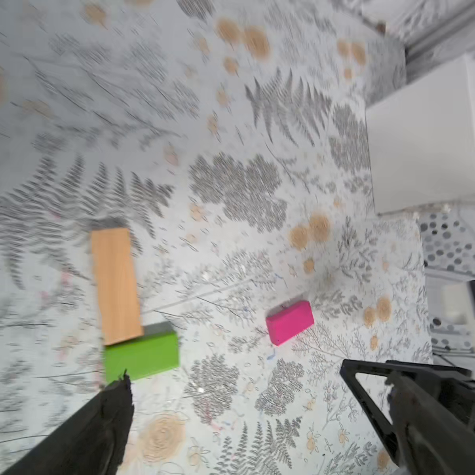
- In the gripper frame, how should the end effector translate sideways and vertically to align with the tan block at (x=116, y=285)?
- Left 0.115 meters / down 0.045 meters.
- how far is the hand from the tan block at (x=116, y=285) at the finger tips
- Roughly 0.172 meters.
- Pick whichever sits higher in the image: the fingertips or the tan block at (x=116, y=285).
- The tan block at (x=116, y=285).
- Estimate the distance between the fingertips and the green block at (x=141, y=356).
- Roughly 0.171 meters.
